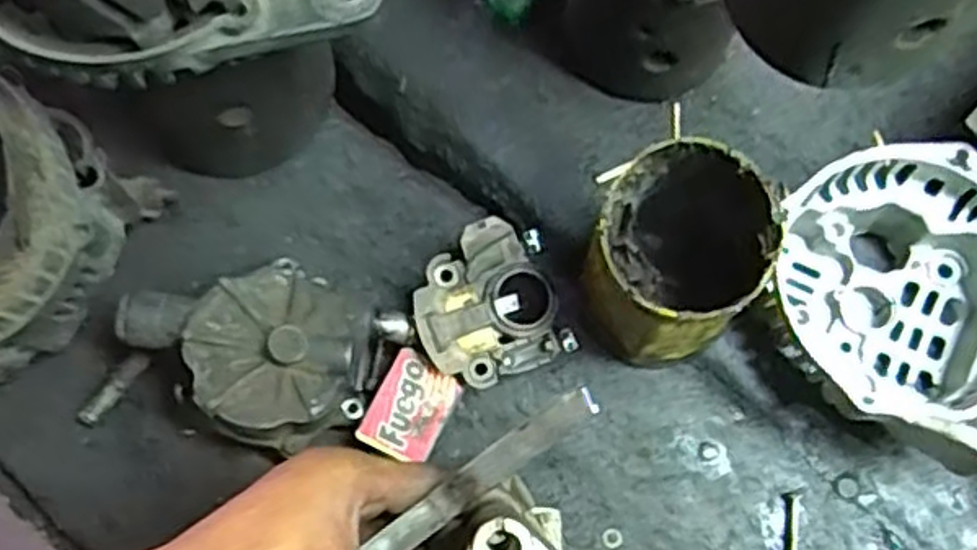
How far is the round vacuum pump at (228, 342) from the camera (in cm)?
45.4
